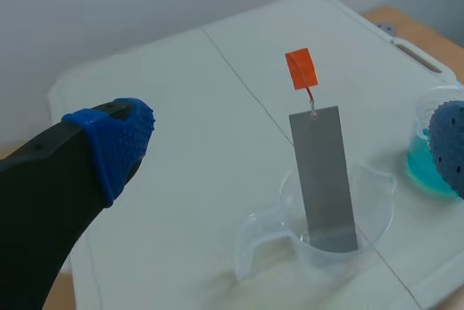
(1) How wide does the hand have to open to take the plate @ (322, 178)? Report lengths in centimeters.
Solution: approximately 4.5 centimeters
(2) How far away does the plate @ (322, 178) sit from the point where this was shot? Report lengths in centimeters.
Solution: approximately 32.4 centimeters
